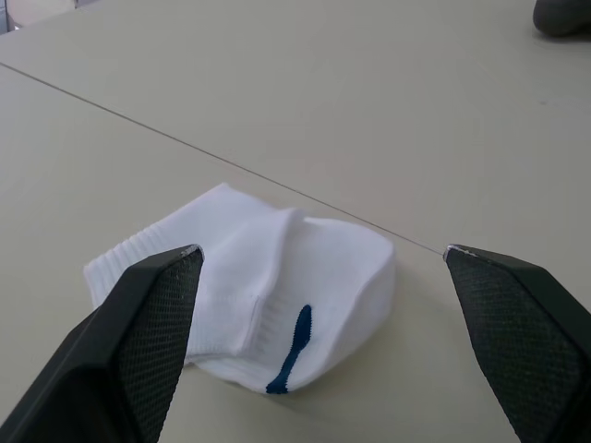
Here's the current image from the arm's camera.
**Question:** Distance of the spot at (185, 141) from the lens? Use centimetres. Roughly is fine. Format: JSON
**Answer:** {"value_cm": 26}

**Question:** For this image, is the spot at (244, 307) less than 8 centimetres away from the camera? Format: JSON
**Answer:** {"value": false}

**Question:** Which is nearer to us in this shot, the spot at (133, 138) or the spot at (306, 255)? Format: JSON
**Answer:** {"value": "spot at (306, 255)"}

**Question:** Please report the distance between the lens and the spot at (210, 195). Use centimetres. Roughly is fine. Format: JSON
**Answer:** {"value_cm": 21}

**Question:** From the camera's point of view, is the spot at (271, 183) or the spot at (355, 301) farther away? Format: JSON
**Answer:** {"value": "spot at (271, 183)"}

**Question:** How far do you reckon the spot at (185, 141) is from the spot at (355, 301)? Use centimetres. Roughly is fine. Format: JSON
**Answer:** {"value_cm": 18}

